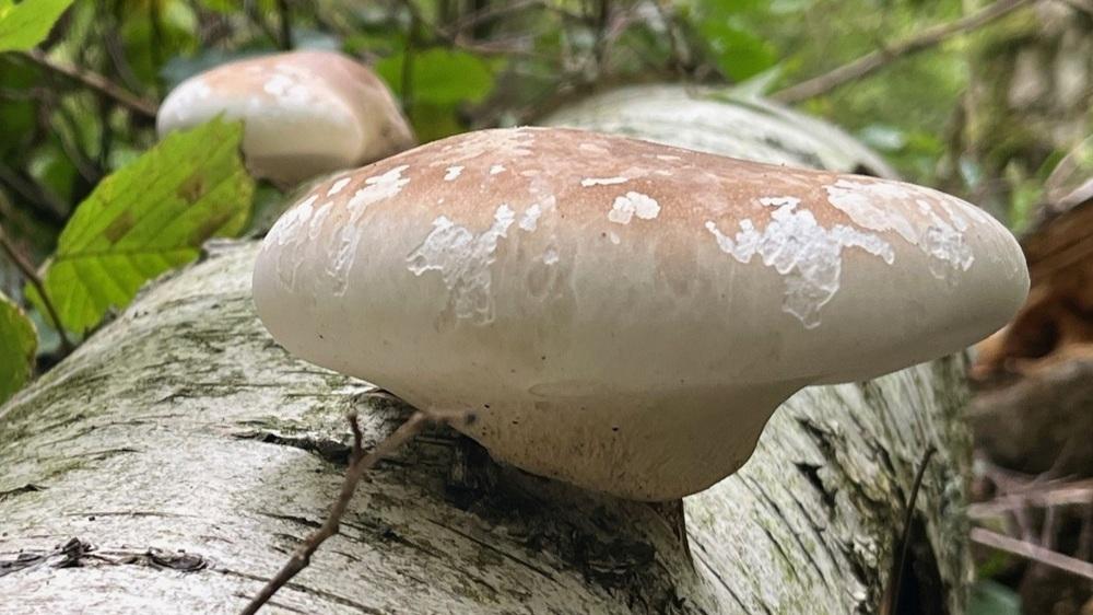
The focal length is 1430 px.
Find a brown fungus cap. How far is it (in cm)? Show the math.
Pixel: (625, 292)
Opposite edges: (254, 287), (1024, 292)
Span in the image = √((1024 - 254)² + (292 - 287)²) = 770 px
True span ≈ 15.5 cm
Depth = focal length · true span / span in the image = 1430 · 15.5 / 770 = 28.8 cm
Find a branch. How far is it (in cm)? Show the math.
Pixel: (348, 496)
Opposite edges: (245, 614), (420, 410)
Span in the image = √((420 - 245)² + (614 - 410)²) = 269 px
True span ≈ 4.8 cm
Depth = focal length · true span / span in the image = 1430 · 4.8 / 269 = 25.5 cm
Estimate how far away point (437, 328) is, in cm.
28.3
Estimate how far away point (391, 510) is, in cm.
31.6
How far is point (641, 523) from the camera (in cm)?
34.5
